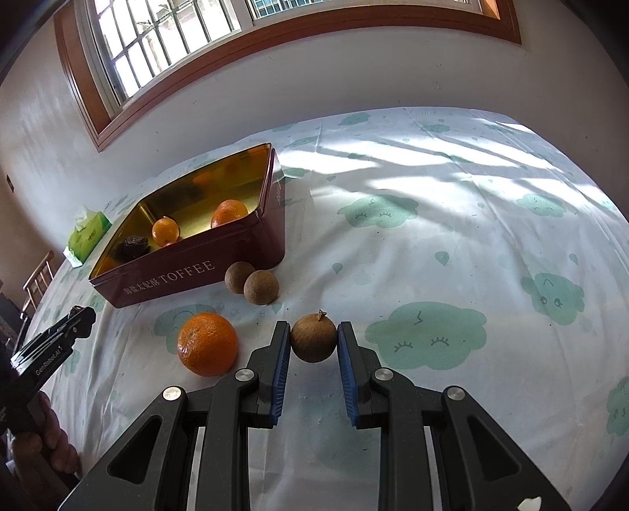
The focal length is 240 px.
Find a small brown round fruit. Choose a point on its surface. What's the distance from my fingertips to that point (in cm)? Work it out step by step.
Where the fingertips would meet: pixel (315, 334), depth ≈ 12.9 cm
Small brown round fruit: pixel (313, 334), depth ≈ 11.1 cm
Ahead = object depth − fingertip depth = 11.1 − 12.9 = -1.8 cm
Right of the fingertips ≈ -0.1 cm
Down from the fingertips ≈ -0.5 cm
Distance = √(ahead² + right² + down²) = √((-1.8)² + (-0.1)² + (-0.5)²) = 1.9 cm
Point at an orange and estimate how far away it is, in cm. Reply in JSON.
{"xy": [208, 339], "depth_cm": 12.6}
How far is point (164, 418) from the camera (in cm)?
5.2
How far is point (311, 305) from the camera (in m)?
0.16
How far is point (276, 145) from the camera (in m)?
0.41
